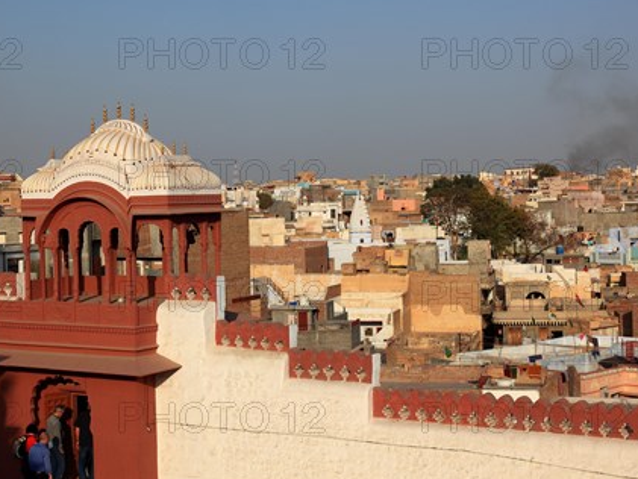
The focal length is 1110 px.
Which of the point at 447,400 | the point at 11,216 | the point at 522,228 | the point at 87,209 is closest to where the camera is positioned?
the point at 447,400

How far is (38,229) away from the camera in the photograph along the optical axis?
46.0ft

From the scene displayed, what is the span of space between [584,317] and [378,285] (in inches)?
243

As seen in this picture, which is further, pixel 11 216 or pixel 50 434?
pixel 11 216

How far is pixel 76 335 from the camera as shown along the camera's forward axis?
13.5m

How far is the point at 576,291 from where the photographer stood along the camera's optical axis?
37930 mm

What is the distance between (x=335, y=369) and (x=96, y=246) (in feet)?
21.6

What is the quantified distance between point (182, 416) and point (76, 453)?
2229 millimetres

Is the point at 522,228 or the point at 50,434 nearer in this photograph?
the point at 50,434

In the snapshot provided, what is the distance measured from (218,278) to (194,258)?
17453mm

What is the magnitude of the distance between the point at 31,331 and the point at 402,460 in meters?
5.08

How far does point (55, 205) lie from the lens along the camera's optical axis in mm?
13862

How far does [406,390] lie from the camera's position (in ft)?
39.6

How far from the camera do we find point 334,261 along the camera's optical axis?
42664 mm

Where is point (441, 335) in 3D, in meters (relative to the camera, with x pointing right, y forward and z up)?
(3.70, 33.97, -2.91)

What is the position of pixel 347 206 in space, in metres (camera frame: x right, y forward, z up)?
(2.02, 78.71, 2.30)

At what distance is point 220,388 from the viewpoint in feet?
42.7

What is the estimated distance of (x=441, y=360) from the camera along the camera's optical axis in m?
24.2

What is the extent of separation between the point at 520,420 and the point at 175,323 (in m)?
4.30

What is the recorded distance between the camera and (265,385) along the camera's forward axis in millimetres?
12719

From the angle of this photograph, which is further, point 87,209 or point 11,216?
point 11,216

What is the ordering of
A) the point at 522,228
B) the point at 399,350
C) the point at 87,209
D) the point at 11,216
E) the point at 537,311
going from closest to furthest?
the point at 87,209, the point at 399,350, the point at 537,311, the point at 11,216, the point at 522,228

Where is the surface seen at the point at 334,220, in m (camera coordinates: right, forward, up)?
(0.88, 65.42, 1.11)
